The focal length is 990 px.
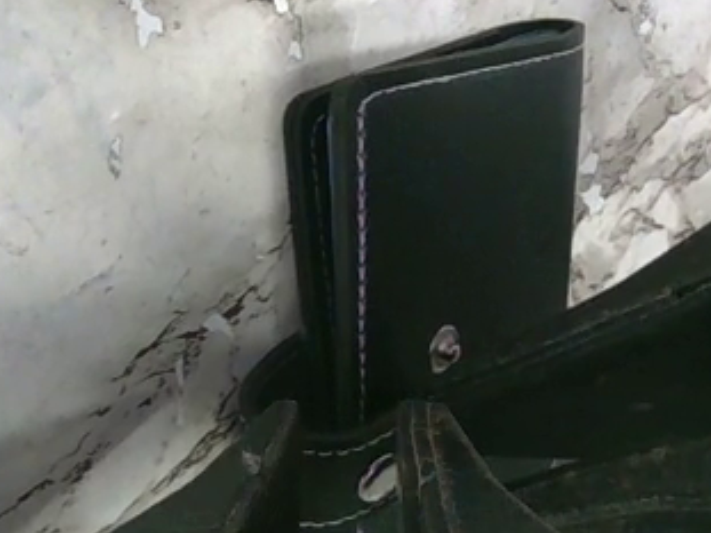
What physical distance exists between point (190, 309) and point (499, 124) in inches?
2.50

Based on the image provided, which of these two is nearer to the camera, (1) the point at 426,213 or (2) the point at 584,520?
(2) the point at 584,520

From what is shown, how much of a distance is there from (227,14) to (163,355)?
52mm

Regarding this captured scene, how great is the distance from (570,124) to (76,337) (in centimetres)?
10.4

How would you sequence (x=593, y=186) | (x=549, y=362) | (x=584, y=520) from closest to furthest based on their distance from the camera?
(x=584, y=520) < (x=549, y=362) < (x=593, y=186)

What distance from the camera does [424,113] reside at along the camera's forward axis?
16.0cm

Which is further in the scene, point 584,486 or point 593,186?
point 593,186

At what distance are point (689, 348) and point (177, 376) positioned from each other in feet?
0.27

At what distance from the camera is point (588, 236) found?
25.3cm

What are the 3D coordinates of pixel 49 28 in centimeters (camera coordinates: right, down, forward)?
(-3.8, -3.0, 12.7)

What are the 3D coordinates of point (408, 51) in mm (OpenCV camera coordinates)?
(10, -39, 180)

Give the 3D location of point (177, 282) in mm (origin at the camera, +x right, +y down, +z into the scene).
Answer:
(-27, 3, 153)

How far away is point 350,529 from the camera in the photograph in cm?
17.6

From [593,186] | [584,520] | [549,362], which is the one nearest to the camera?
[584,520]

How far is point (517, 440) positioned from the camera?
6.68 inches

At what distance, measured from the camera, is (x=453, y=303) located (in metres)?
0.18

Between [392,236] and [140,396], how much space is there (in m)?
0.05

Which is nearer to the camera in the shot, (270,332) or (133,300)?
(133,300)

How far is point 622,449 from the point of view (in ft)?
0.56

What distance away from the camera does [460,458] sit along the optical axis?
0.12 m

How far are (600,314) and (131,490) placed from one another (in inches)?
3.12

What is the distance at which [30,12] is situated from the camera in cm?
12.4

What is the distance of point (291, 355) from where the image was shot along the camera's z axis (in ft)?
0.57
